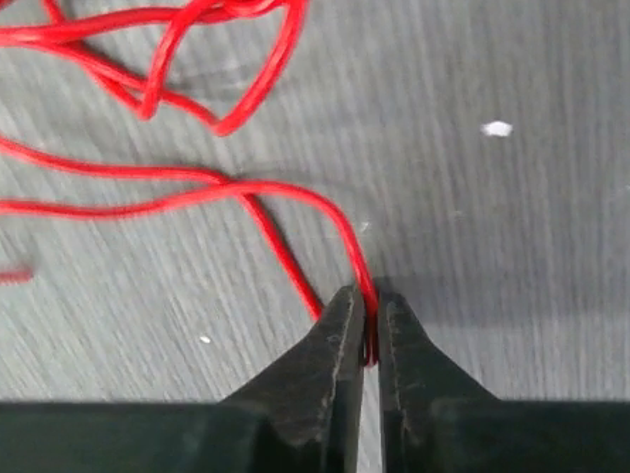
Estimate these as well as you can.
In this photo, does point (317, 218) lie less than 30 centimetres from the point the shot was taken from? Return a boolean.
true
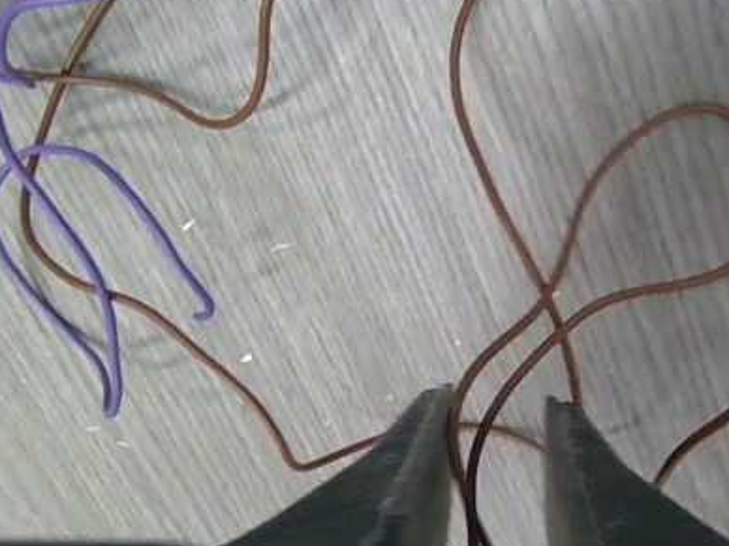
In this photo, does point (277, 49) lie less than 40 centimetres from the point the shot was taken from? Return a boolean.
true
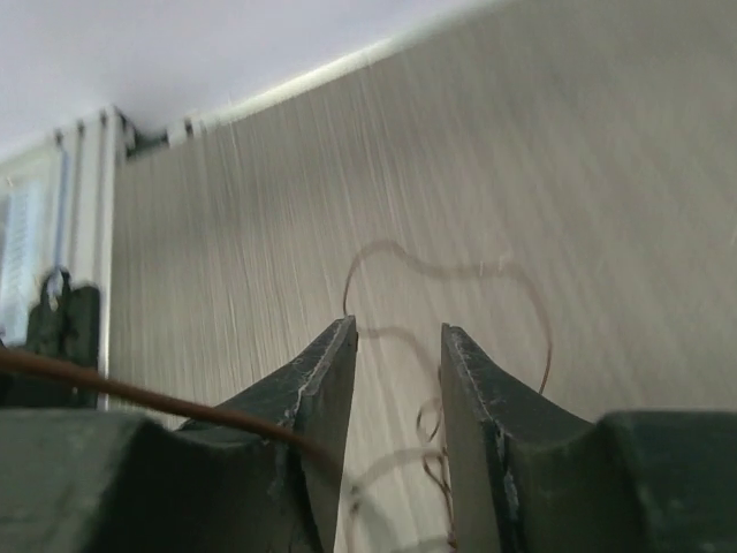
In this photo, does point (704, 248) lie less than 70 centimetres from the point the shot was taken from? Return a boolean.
true
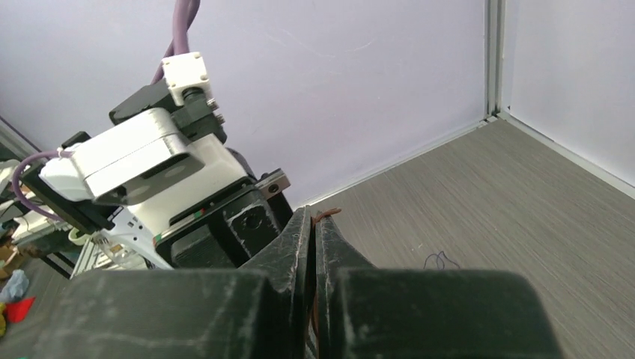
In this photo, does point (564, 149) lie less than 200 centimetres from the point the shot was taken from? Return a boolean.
true
